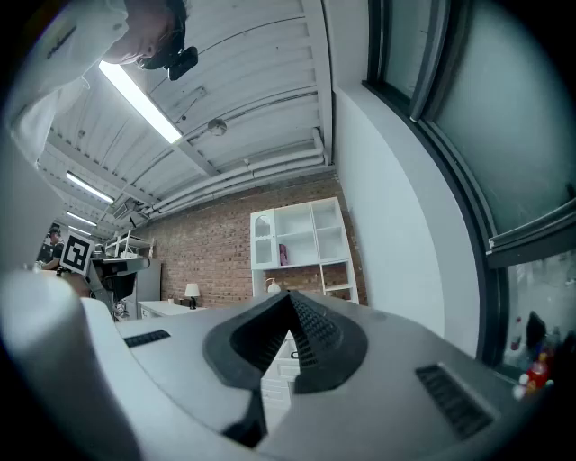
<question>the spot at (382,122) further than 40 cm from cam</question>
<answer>Yep.</answer>
